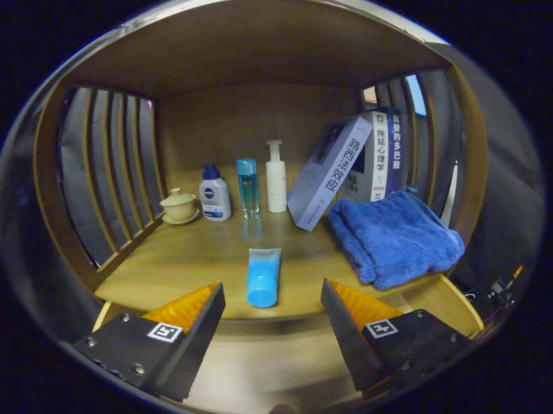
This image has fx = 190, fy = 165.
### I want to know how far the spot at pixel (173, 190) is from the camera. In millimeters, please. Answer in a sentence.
The camera sees the spot at pixel (173, 190) at a depth of 397 mm.

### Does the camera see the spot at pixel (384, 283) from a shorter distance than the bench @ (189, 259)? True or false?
True.

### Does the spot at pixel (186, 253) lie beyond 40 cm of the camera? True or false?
False.

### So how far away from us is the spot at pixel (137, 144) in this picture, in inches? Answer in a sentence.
Relative to the camera, the spot at pixel (137, 144) sits at a depth of 12 in.

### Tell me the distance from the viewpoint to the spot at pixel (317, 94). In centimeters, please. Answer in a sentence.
In this image, the depth of the spot at pixel (317, 94) is roughly 39 cm.

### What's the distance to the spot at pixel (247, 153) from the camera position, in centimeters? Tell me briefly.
The spot at pixel (247, 153) sits 44 cm from the camera.

